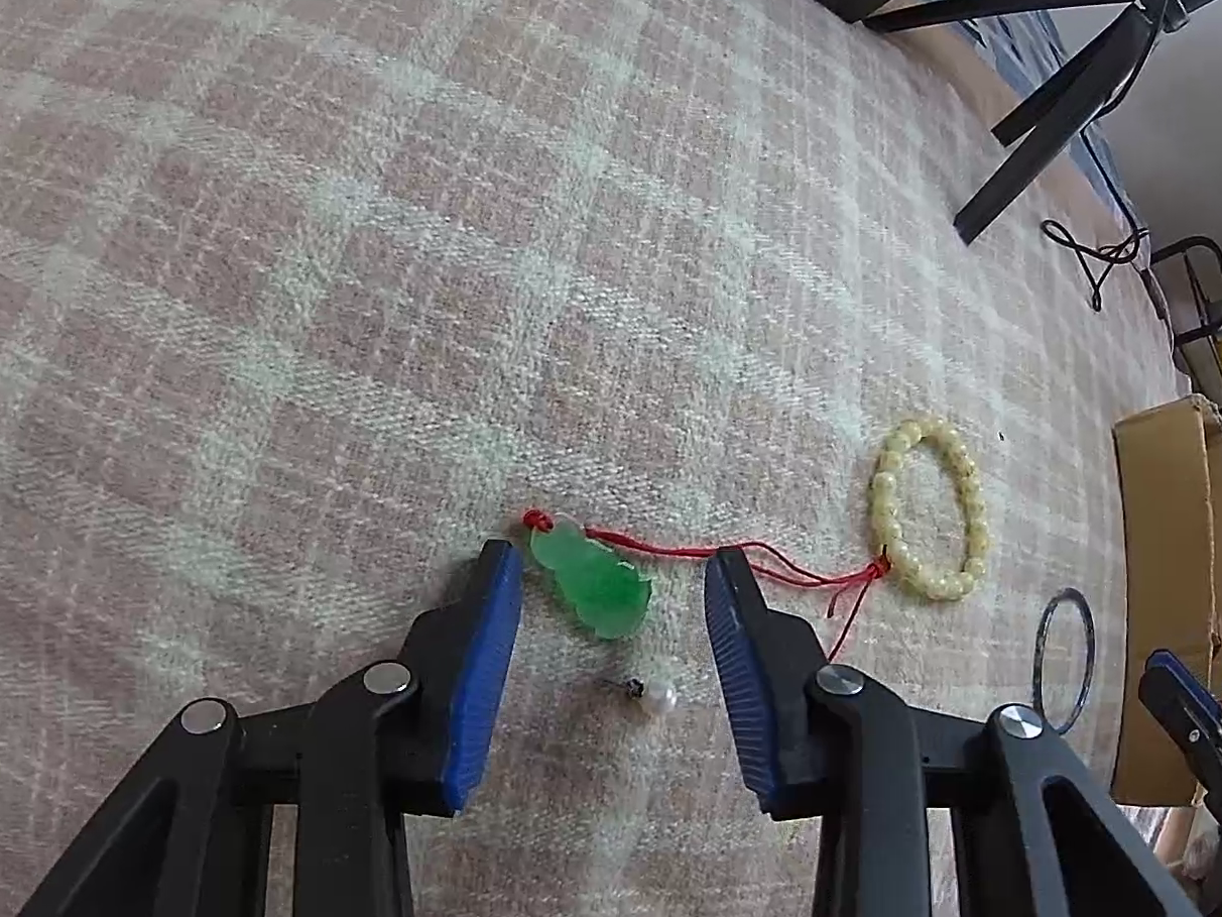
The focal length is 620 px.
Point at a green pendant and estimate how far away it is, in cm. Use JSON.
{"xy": [603, 588], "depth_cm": 12.7}
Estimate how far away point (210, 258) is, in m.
0.105
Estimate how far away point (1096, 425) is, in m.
0.279
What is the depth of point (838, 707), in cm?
6.8
